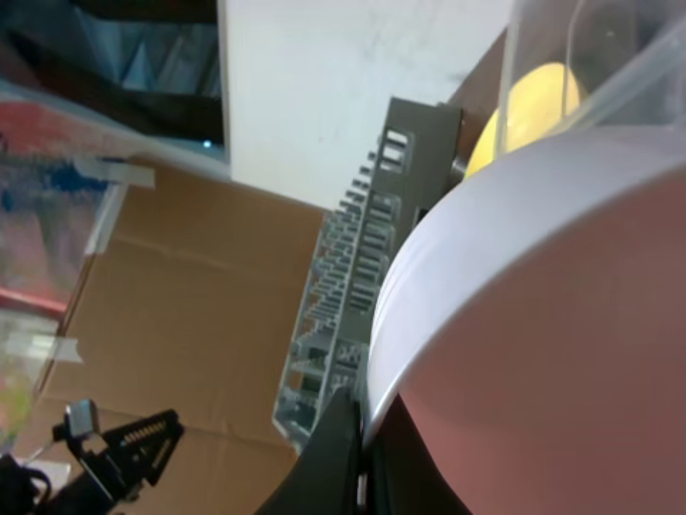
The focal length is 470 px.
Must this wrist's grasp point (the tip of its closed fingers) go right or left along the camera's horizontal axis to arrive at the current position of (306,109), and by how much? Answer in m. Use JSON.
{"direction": "left", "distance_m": 0.068}

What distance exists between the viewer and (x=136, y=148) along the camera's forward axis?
1192mm

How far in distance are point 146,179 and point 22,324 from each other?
0.429 meters

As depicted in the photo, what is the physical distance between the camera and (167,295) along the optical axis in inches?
43.84

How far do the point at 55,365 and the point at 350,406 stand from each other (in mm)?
1173

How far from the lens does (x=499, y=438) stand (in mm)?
132

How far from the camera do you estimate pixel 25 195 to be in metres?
1.125

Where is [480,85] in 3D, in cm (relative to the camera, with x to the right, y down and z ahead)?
(17.5, -21.9, 58.0)

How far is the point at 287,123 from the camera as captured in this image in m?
0.896

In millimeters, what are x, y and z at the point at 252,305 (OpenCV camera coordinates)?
(-221, 117, 1148)

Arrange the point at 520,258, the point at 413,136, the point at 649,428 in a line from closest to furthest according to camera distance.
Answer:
the point at 520,258 → the point at 649,428 → the point at 413,136

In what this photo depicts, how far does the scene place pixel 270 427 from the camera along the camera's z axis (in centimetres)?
110.0

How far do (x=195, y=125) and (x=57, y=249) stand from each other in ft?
1.429

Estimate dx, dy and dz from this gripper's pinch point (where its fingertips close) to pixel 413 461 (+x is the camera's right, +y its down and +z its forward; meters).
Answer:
(0.006, -0.006, -0.031)

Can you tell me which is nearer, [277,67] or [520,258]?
[520,258]

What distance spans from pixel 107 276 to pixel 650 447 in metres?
1.158

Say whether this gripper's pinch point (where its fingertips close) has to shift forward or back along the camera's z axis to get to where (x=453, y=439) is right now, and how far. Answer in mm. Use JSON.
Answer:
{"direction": "forward", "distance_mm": 32}

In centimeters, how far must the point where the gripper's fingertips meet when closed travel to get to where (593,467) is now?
8.7

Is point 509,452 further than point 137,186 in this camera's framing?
No

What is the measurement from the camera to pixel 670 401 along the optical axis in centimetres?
12.8

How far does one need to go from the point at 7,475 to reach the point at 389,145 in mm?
582

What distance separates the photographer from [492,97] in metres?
0.529

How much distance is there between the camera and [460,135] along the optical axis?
60.5cm

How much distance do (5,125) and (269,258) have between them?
2.352ft

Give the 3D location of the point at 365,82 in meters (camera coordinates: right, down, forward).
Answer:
(0.035, -0.272, 0.716)

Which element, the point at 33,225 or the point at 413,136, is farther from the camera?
the point at 33,225

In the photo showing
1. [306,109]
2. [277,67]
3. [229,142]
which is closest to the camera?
[277,67]
